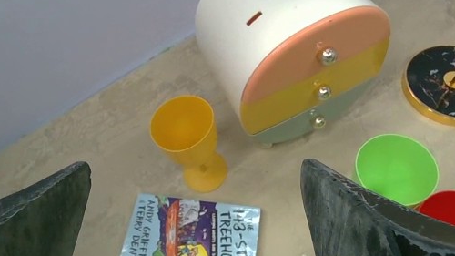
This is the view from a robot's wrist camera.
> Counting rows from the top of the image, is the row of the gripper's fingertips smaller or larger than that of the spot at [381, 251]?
smaller
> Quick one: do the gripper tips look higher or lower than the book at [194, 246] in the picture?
higher
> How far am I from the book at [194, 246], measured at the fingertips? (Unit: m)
around 0.405m
